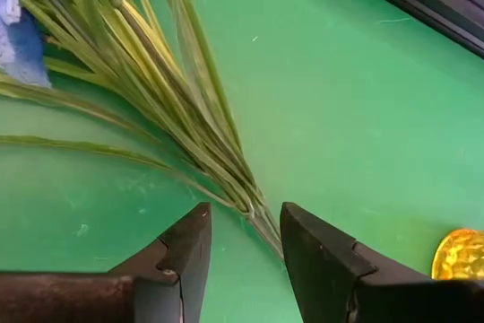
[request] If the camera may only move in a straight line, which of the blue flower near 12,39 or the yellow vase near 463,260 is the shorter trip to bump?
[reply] The blue flower
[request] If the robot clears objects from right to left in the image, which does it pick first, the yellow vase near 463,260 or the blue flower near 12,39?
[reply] The yellow vase
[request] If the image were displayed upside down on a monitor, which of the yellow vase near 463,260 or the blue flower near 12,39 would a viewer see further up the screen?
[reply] The yellow vase
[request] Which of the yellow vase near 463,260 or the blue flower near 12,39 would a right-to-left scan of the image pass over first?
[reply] The yellow vase
